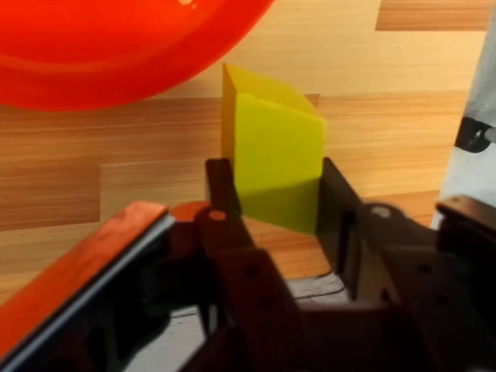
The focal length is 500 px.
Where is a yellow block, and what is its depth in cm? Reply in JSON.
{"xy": [271, 122], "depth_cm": 15.1}
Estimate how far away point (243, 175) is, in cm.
15.4
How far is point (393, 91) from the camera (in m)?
0.248
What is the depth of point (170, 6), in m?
0.203
